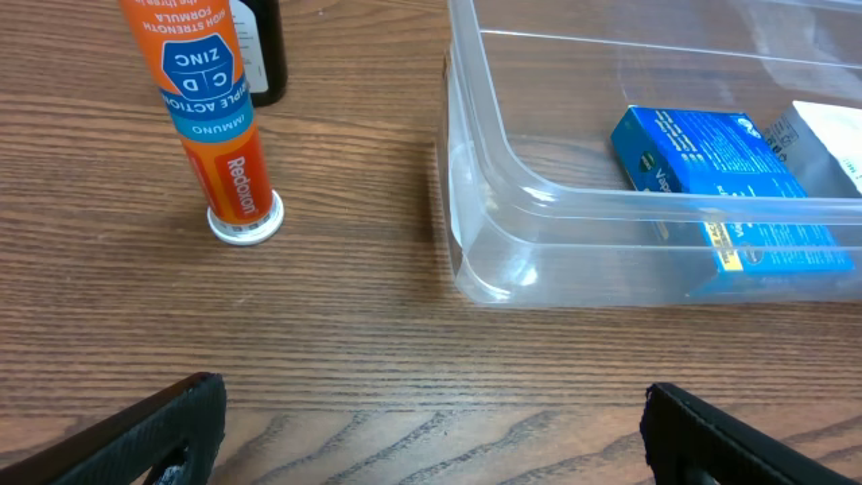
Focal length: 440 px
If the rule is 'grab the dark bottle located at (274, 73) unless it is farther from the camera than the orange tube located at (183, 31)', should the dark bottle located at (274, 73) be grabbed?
no
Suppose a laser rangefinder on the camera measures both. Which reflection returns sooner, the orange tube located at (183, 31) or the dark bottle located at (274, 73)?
the orange tube
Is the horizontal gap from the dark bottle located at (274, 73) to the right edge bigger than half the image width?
yes
